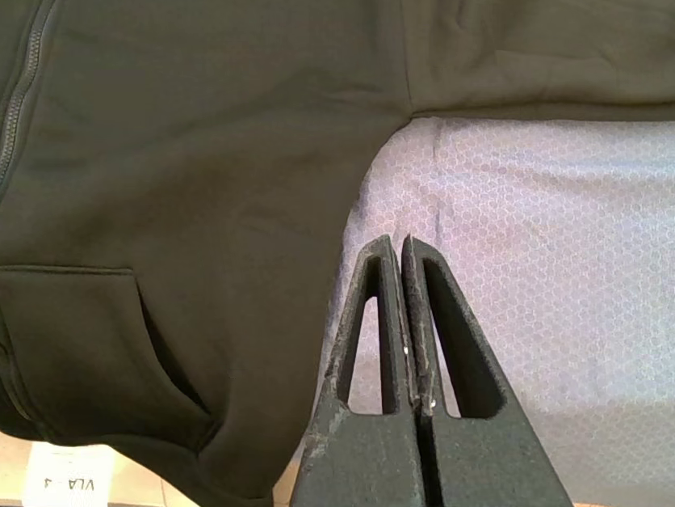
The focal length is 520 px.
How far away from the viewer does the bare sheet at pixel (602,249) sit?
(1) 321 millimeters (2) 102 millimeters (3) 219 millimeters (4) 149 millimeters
1
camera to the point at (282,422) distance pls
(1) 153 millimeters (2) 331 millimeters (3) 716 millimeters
2
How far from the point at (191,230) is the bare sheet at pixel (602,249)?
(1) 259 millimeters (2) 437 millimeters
1
